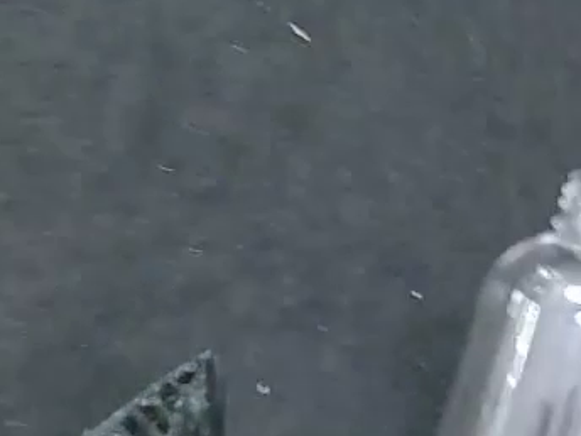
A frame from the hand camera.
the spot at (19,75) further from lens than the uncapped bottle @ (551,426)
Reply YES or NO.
YES
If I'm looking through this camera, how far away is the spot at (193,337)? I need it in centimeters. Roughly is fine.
19 cm
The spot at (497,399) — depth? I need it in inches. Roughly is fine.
7 in
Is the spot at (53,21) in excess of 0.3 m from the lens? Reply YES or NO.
NO
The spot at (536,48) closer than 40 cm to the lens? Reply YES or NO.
YES
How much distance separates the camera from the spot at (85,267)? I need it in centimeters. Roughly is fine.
19 cm
